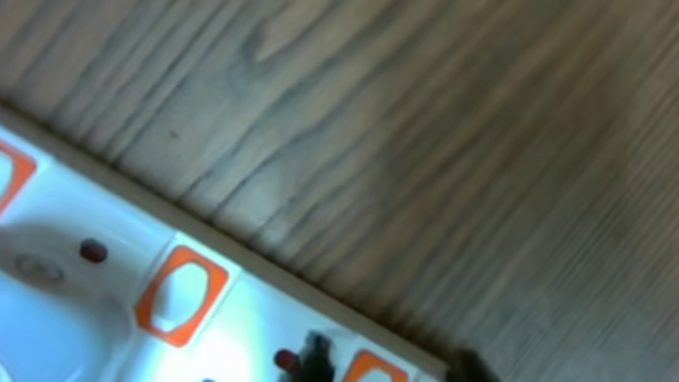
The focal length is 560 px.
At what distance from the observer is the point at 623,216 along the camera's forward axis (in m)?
0.16

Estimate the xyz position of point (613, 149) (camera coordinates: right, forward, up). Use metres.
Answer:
(0.081, 0.157, 0.012)

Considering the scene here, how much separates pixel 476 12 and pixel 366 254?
77 millimetres

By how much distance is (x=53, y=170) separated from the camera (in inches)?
5.74

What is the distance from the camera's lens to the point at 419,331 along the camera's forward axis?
16.5 cm

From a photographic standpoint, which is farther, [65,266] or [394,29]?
[394,29]

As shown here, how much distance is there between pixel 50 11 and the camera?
16.2cm

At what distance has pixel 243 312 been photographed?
0.472ft

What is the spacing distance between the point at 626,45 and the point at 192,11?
126 mm

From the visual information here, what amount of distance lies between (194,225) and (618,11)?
0.14 meters

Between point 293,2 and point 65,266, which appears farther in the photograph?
point 293,2

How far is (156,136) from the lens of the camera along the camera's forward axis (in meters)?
0.16

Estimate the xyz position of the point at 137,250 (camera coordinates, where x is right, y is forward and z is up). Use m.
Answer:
(-0.049, 0.144, -0.015)

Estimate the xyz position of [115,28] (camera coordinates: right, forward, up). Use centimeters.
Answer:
(-6.2, 16.1, 4.6)

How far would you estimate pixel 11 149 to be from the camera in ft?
0.48

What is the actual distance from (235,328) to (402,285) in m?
0.05

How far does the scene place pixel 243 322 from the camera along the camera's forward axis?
14.3cm

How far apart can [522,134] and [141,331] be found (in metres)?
0.11

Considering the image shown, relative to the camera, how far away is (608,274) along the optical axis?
0.528 ft

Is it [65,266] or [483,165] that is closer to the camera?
[65,266]

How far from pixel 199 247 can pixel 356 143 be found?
0.05 m
